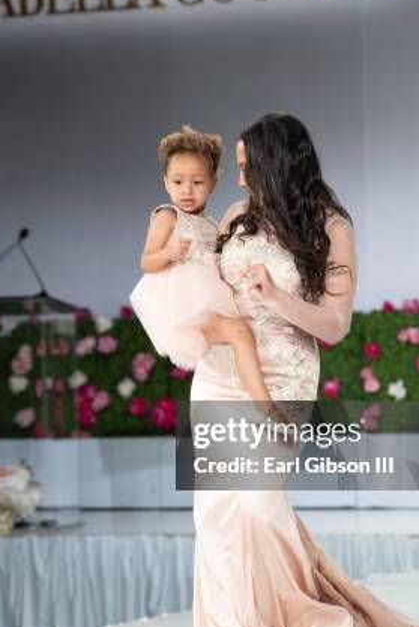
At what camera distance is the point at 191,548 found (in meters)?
14.3

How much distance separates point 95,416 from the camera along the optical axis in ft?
58.3

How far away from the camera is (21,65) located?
18284mm

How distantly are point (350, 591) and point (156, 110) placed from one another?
10.3 metres

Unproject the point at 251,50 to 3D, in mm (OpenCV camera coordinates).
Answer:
(227, -1423, 17806)

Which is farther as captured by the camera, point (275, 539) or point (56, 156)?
point (56, 156)

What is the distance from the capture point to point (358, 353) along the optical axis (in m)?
17.1

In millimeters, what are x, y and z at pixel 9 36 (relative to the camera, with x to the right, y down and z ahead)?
(-1106, -1535, 18283)

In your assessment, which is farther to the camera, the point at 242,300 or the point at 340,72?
the point at 340,72

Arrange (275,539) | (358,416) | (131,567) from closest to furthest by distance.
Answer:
(275,539)
(131,567)
(358,416)

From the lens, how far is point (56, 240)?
59.6 ft

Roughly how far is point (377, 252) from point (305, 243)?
9.72 m

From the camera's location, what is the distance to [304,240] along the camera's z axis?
7.56m

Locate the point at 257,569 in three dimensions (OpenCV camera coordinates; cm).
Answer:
(11, 58, 751)

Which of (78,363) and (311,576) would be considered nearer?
(311,576)

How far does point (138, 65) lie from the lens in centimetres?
1807

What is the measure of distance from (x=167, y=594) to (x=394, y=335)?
3387 mm

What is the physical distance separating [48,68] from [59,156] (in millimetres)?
493

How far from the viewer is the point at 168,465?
58.1 ft

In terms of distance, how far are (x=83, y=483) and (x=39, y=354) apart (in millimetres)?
1033

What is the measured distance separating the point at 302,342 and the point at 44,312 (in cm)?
847

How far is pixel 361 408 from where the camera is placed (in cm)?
1696

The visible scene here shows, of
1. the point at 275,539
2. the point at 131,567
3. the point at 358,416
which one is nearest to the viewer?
the point at 275,539
